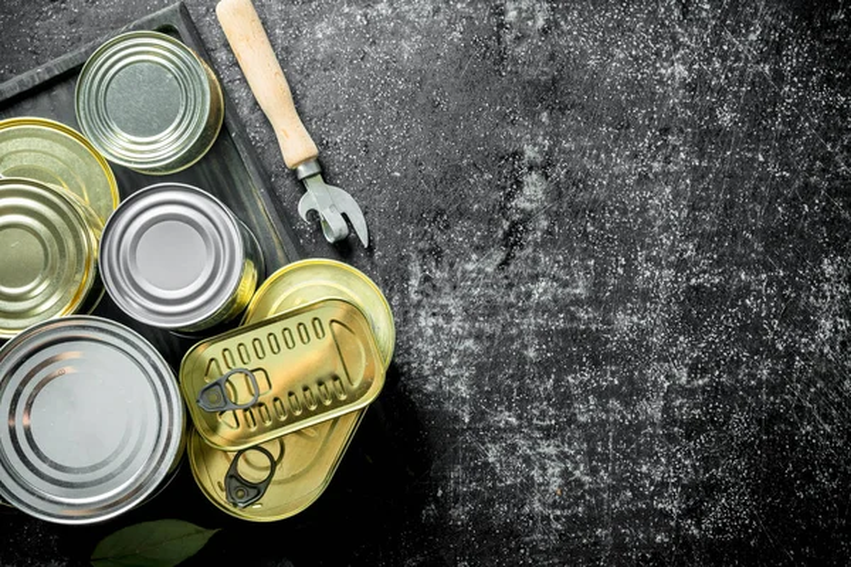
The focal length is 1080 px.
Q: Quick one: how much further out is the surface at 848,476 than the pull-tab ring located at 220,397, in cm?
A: 21.9
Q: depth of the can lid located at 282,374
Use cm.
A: 54.9
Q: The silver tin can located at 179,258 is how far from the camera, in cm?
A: 56.5
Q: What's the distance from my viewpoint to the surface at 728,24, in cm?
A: 76.4
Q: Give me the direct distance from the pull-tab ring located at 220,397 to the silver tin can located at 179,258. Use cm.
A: 7.9
